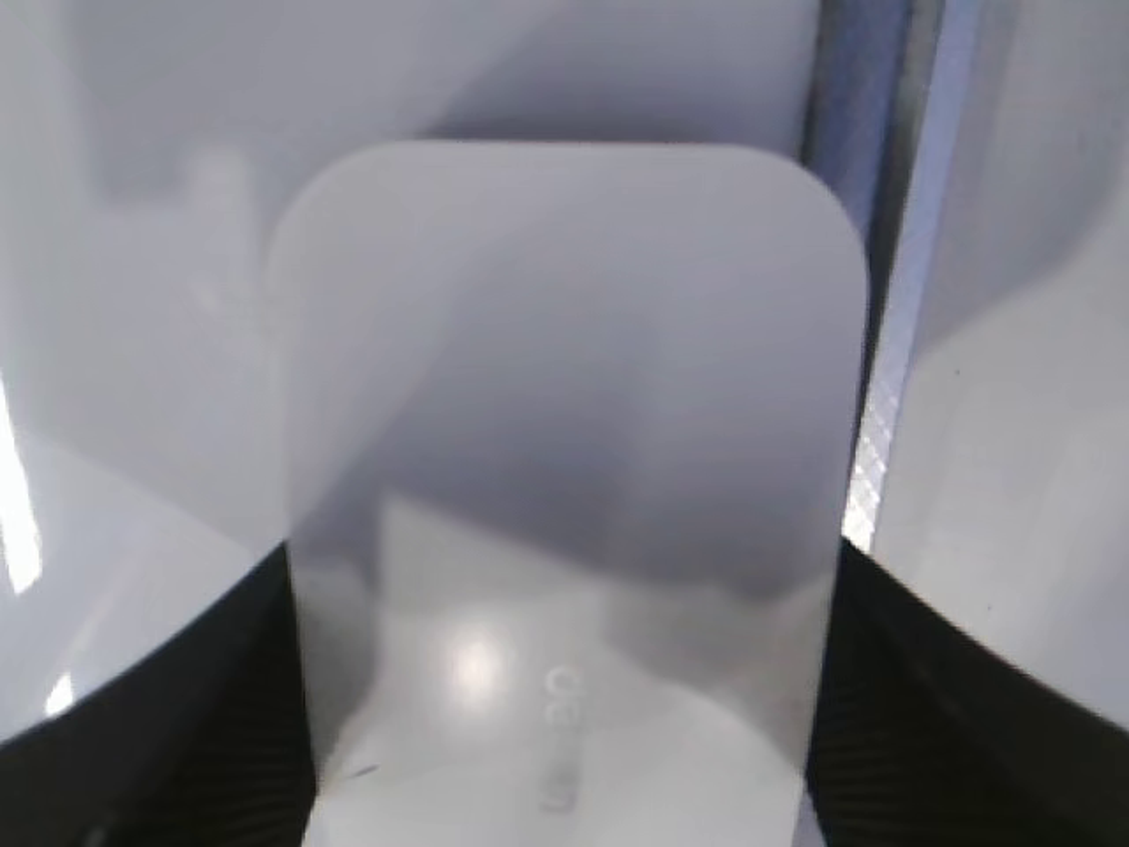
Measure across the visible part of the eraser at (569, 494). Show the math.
Real size ≈ 6.1 cm
Opposite edges: (291, 494), (844, 494)
Apparent size = 844 − 291 = 553 px
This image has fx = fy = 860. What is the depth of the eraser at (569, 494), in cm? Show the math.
Depth = focal length × real size / apparent size = 860 × 6.1 / 553 = 9.5 cm
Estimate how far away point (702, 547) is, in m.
0.097
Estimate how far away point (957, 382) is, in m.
0.135
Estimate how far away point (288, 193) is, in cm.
11.8
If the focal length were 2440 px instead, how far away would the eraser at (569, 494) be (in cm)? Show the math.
Depth = focal length × real size / apparent size = 2440 × 6.1 / 553 = 26.9 cm
